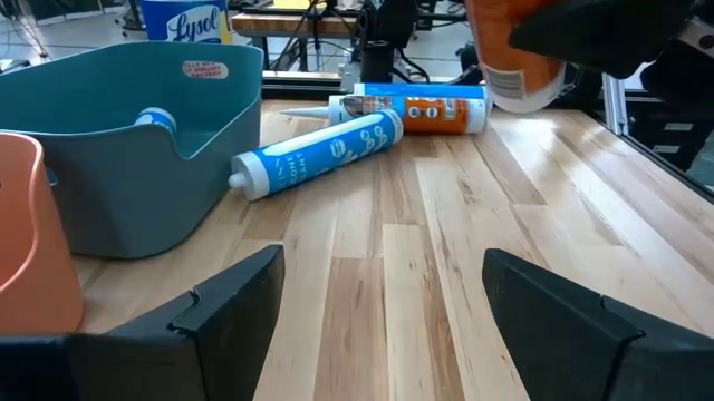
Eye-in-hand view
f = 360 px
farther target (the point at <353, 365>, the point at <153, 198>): The point at <153, 198>
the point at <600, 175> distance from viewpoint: 43.1 centimetres
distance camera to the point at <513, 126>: 55.5 centimetres
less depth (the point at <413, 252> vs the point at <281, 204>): The point at <413, 252>
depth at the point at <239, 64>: 44.2 centimetres
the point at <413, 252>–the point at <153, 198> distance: 21.1 centimetres
